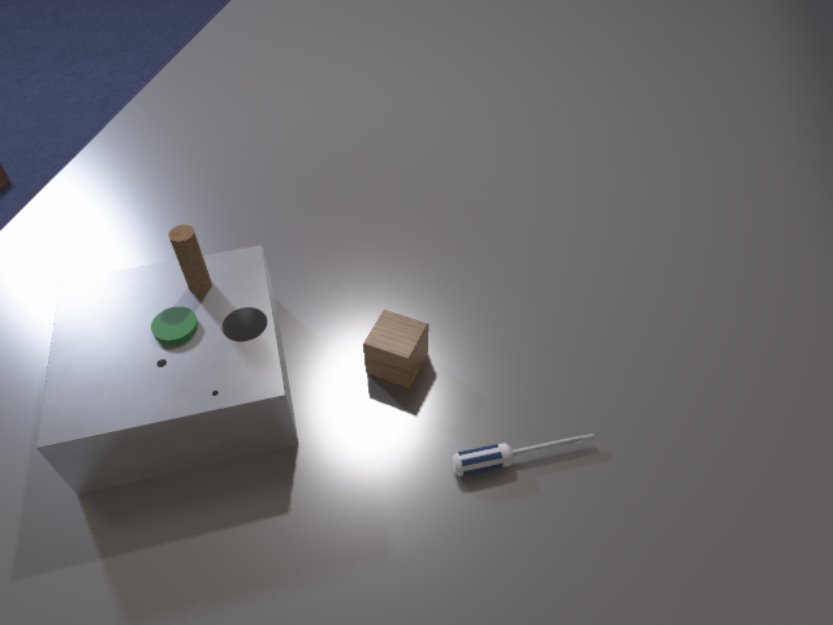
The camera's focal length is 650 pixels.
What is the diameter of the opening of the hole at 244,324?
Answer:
37 millimeters
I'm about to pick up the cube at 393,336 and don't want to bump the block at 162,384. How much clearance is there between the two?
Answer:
69 millimeters
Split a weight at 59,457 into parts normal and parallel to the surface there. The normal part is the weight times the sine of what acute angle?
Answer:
0°
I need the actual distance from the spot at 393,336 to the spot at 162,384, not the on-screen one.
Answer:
190 millimeters
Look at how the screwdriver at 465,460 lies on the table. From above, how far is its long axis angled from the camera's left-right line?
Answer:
13°
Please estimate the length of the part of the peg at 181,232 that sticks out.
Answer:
61 millimeters
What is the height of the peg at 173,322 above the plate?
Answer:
6 millimeters
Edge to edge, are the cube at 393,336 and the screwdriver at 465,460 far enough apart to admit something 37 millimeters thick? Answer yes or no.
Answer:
Yes
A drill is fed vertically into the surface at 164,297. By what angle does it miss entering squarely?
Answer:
0°
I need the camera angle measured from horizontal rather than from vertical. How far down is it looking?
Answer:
49°
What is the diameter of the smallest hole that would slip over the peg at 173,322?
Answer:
36 millimeters
